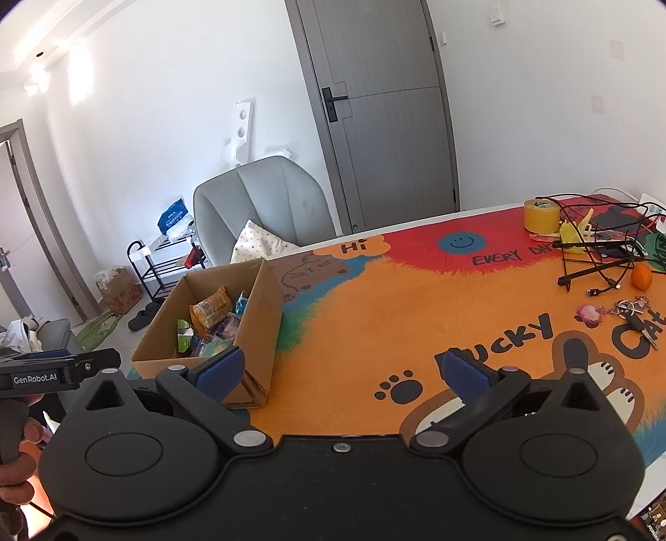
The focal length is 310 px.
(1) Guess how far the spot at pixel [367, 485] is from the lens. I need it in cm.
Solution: 4.5 cm.
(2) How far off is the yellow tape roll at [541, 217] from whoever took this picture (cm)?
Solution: 51.0 cm.
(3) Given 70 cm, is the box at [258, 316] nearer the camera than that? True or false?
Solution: True.
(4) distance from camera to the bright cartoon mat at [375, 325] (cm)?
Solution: 43.4 cm.
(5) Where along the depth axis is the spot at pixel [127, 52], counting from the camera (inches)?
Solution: 53.9 in.
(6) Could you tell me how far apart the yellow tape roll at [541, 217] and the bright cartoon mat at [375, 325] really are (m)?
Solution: 0.397 m.
